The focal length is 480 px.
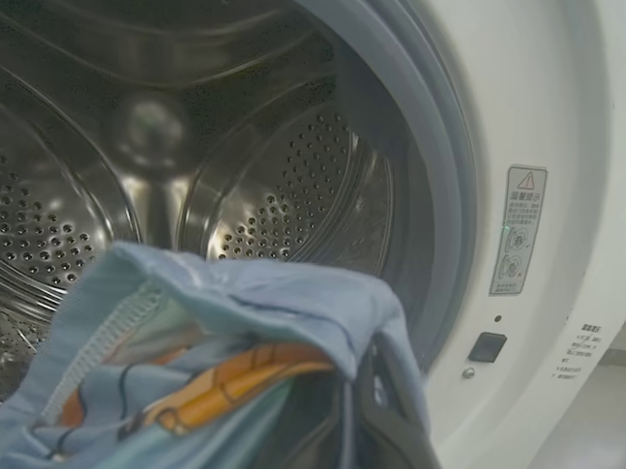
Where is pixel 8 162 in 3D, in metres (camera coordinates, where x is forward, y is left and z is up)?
(0.456, 0.274, 0.064)

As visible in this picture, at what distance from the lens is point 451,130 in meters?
0.214

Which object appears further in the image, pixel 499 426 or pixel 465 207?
pixel 499 426

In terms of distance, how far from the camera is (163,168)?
51.0cm

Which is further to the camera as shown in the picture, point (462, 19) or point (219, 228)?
point (219, 228)

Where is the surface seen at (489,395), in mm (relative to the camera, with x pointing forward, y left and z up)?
(316, -121, -112)

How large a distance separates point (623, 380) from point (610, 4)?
1517mm

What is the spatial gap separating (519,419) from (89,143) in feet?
1.457

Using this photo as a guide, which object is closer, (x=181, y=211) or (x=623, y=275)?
(x=623, y=275)

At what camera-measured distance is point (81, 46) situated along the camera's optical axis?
42.3 cm

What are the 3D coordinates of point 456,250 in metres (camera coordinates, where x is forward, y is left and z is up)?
(0.250, -0.076, -0.009)

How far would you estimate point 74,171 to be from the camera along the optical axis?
1.584 feet

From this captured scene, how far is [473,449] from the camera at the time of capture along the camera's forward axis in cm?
32.0

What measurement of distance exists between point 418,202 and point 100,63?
1.083 ft

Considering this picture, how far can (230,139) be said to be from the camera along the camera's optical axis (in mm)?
488

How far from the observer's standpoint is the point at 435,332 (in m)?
0.276

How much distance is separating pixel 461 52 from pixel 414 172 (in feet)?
0.191

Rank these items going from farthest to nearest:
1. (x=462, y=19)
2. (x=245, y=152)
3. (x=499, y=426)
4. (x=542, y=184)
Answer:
(x=245, y=152), (x=499, y=426), (x=542, y=184), (x=462, y=19)

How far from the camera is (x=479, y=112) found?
216 millimetres

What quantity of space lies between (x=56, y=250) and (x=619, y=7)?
0.507 meters

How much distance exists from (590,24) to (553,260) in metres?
0.131

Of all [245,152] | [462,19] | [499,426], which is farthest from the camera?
[245,152]

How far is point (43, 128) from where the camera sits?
0.454 meters
